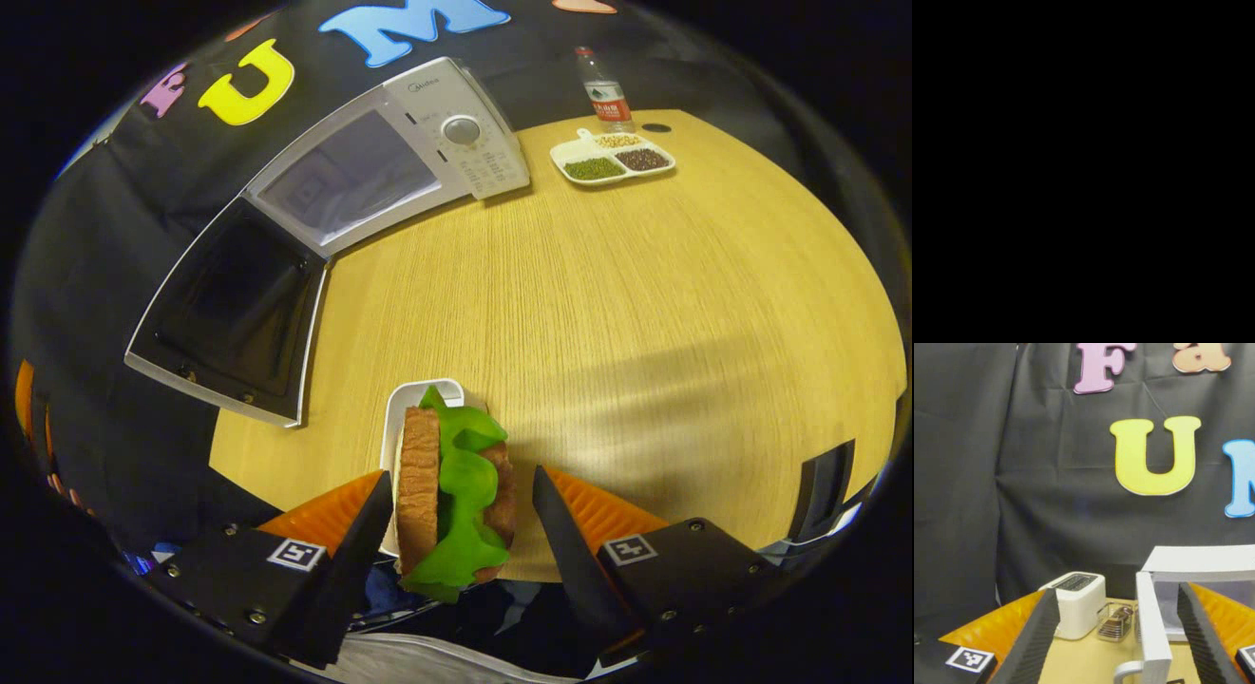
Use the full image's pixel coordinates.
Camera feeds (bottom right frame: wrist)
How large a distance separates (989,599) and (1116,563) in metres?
0.577

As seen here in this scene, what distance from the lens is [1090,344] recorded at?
1.044 meters

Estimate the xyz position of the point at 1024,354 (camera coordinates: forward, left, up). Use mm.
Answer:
(1153, 355, 946)

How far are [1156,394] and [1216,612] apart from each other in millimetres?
1049

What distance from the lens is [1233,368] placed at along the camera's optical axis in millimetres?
811

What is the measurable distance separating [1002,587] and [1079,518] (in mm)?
542

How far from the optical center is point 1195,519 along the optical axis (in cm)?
90.1

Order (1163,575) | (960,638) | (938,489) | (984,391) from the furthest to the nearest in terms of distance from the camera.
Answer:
(984,391) > (938,489) > (1163,575) > (960,638)

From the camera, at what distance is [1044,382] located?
1120 mm

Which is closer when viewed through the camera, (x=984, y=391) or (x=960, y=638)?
(x=960, y=638)

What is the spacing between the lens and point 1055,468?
42.15 inches

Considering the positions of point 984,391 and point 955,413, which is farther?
point 984,391

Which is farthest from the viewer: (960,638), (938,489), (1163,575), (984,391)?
(984,391)

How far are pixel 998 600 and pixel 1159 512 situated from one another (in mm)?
856

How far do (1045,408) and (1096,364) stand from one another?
343mm

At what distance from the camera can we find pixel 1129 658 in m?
0.593

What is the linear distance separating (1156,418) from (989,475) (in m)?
0.755

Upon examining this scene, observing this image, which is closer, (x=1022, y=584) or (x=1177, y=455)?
(x=1177, y=455)

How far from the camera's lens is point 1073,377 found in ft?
3.522

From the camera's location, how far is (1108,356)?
1.021 m

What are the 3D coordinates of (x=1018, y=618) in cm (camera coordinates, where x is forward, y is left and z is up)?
(12.3, 3.4, -6.2)

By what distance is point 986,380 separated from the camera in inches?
39.23

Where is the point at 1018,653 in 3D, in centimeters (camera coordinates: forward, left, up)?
(9.1, 2.8, -6.6)
